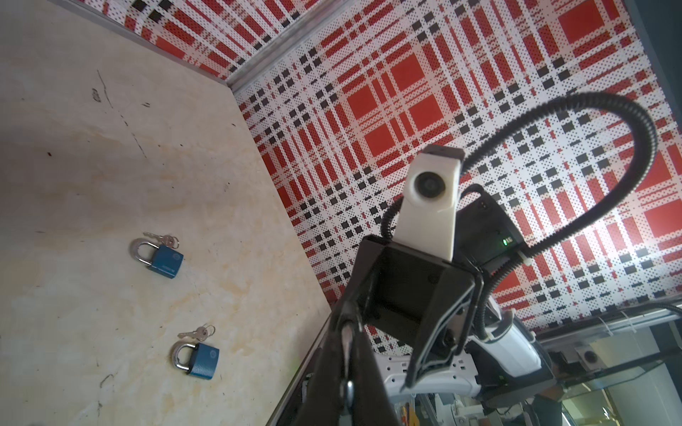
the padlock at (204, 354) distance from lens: 34.0 cm
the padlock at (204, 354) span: 5.9 cm
